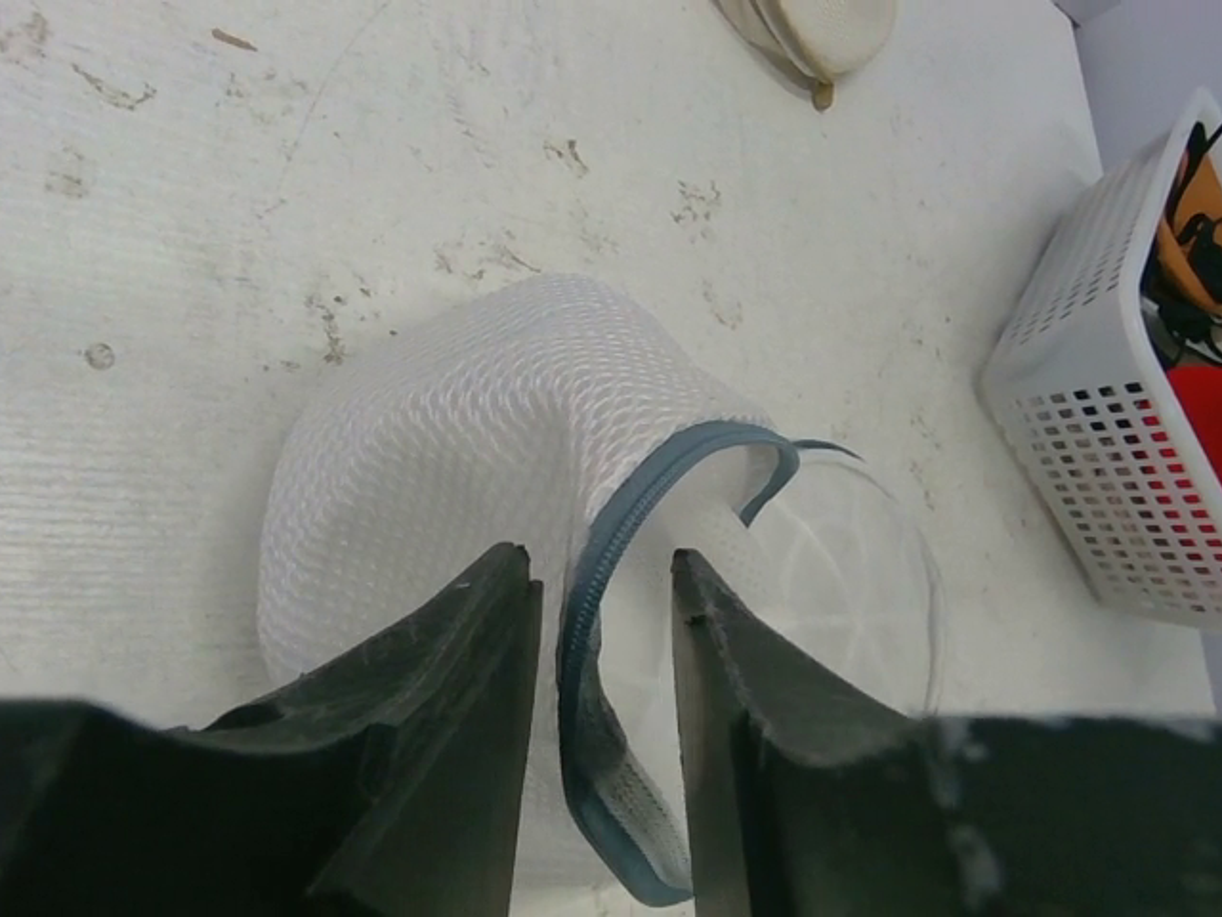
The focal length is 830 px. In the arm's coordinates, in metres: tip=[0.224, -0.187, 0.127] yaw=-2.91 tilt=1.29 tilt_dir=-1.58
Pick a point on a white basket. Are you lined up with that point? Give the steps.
White basket: at (1079, 396)
Where the gripper would land if it went straight down: (349, 624)
Error right in the image ≈ 0.355 m
Error up in the image ≈ 0.145 m
Image right, in the arm's axes = (cos(yaw), sin(yaw)) = (cos(-2.91), sin(-2.91)) = (-0.973, -0.230)
Image up, in the arm's axes = (-sin(yaw), cos(yaw)) = (0.230, -0.973)
Move = error right × image right + error up × image up = 0.355 × (-0.973, -0.230) + 0.145 × (0.230, -0.973) = (-0.312, -0.223) m
Target = tip + move = (0.224, -0.187) + (-0.312, -0.223) = (-0.088, -0.410) m
Length of the move = √((-0.312)² + (-0.223)²) = 0.384 m
Lined up (within 0.02 m)? 0.384 ≥ 0.02, so no
